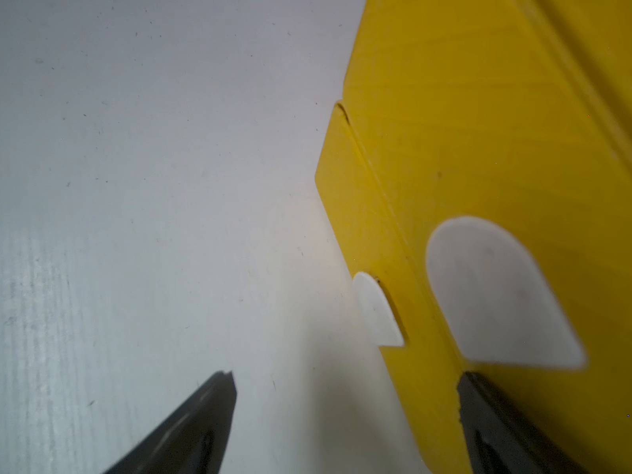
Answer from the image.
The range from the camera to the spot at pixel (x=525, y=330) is 6 centimeters.
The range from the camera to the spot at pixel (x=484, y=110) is 6 centimeters.
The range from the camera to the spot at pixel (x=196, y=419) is 8 centimeters.
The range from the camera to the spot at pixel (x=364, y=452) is 15 centimeters.
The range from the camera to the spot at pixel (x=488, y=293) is 7 centimeters.
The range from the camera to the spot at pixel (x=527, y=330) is 6 centimeters.
